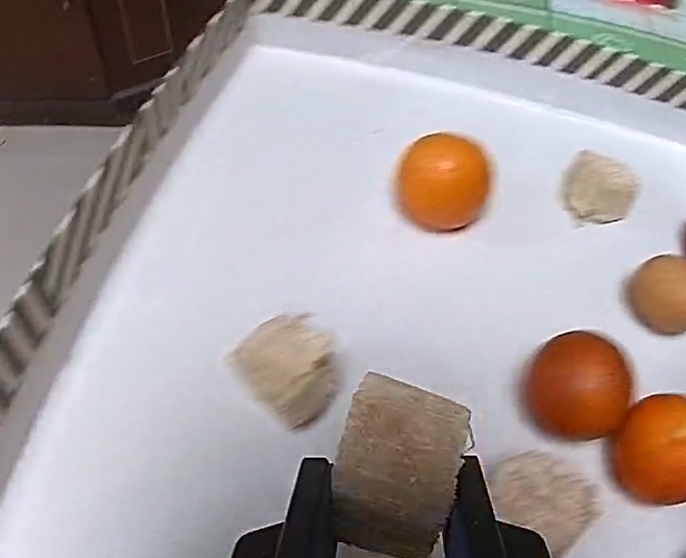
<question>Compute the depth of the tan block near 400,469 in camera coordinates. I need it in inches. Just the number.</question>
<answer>4.1</answer>
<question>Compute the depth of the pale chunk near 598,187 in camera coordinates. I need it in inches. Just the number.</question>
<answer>8.8</answer>
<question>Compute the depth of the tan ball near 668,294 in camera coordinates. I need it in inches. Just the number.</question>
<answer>7.5</answer>
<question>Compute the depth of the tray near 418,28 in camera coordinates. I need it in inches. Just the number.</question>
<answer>10.6</answer>
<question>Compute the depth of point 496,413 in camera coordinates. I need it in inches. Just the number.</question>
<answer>7.2</answer>
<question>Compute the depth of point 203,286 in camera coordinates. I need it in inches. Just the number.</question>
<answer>8.1</answer>
